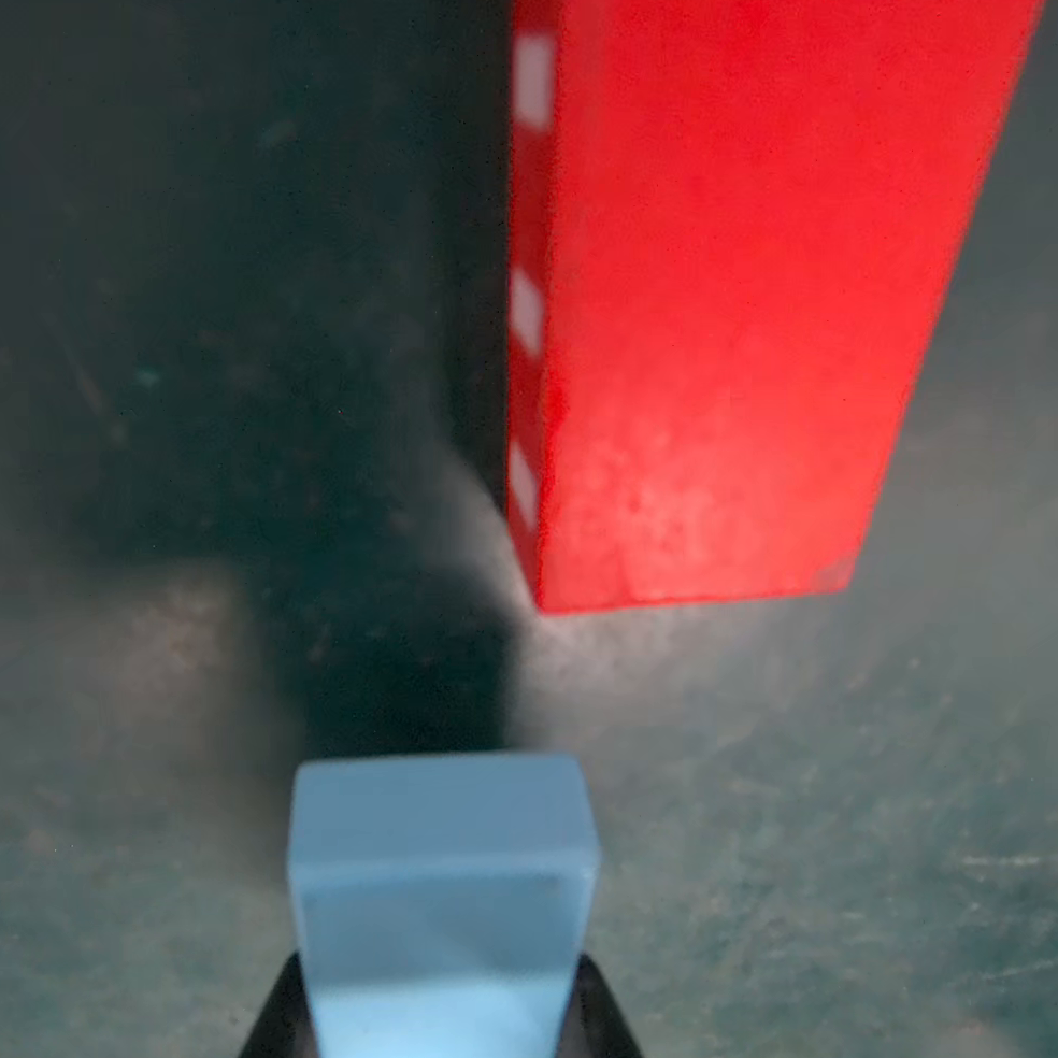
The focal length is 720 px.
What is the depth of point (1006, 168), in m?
0.056
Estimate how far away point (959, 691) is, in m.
0.089
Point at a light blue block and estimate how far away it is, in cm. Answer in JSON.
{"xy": [445, 853], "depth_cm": 6.7}
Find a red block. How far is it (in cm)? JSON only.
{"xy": [754, 123], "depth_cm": 4.1}
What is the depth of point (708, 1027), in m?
0.133
